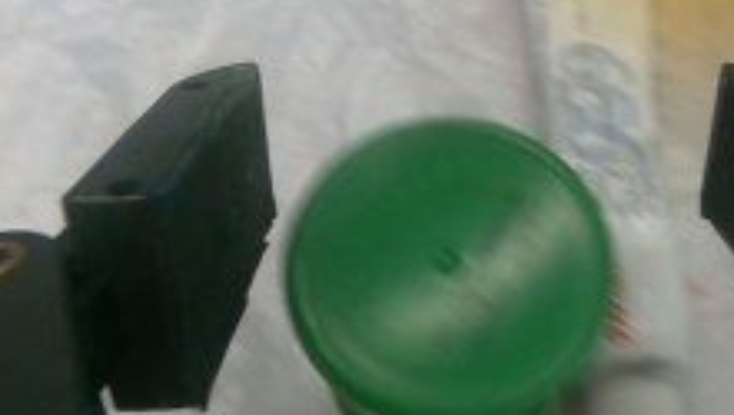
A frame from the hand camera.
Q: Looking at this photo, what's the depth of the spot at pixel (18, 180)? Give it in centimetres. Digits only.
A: 15.3
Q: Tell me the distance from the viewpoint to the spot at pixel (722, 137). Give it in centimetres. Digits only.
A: 10.1
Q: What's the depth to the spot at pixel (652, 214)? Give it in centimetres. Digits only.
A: 12.8
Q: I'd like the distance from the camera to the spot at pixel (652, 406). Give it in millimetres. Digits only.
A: 117
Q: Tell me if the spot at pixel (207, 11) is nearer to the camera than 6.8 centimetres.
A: No.
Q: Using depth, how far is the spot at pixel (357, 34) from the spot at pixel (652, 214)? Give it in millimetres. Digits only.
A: 78
